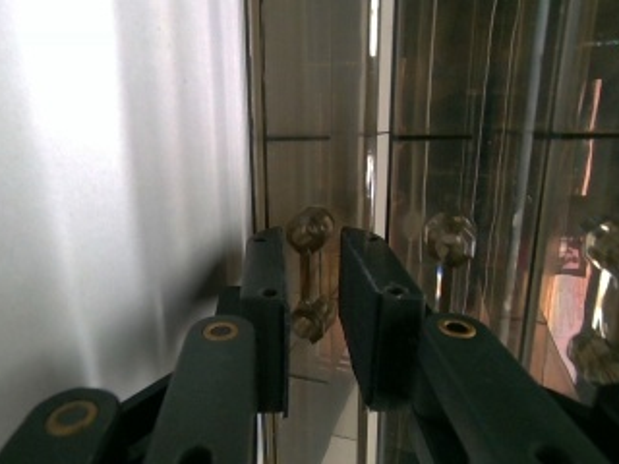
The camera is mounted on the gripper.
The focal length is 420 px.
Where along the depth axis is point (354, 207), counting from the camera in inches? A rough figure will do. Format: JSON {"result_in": 4}
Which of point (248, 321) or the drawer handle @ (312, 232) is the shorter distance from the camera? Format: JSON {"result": "point (248, 321)"}
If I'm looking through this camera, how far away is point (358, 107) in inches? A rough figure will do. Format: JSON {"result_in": 4}
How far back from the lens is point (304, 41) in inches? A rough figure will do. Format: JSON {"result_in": 4}
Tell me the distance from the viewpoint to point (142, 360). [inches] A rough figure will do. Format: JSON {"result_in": 3}
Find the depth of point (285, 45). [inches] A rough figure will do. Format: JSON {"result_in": 4}
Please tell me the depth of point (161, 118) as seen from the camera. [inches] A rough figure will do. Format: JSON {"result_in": 3}
